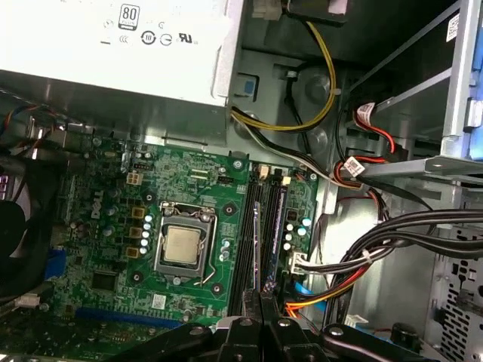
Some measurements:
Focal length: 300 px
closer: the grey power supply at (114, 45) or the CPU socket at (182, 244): the grey power supply
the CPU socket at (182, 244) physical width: 5.0 centimetres
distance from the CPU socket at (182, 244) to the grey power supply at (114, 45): 18.1 centimetres
